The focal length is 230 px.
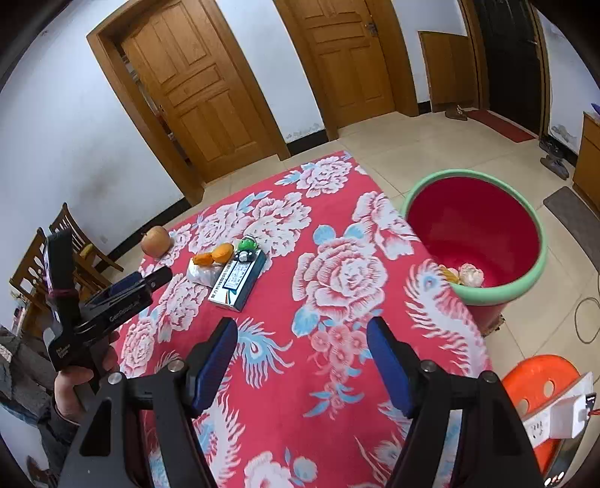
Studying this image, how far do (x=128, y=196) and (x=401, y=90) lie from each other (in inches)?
106.83

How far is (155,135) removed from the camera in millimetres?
1358

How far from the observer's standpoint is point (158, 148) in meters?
1.416

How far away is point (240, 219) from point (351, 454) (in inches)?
15.53

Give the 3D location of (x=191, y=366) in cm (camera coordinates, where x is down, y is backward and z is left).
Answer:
(4.0, -7.5, 4.2)

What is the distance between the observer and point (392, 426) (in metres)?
0.148

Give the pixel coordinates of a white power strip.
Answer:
(559, 417)

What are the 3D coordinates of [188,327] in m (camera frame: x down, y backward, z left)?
(0.095, -0.293, 0.161)

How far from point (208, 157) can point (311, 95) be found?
42.99 inches

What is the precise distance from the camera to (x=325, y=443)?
157mm

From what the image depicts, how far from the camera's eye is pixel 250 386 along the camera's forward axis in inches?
8.43

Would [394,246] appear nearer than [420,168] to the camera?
Yes

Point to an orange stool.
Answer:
(540, 379)

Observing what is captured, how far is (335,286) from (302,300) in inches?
1.61

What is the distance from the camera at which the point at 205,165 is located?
1945 mm

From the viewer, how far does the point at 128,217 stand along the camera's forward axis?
68.18 inches

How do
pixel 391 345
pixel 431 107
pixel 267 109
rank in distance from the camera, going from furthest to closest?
pixel 431 107
pixel 267 109
pixel 391 345

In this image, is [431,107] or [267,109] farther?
[431,107]

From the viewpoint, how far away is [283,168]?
5.575 ft
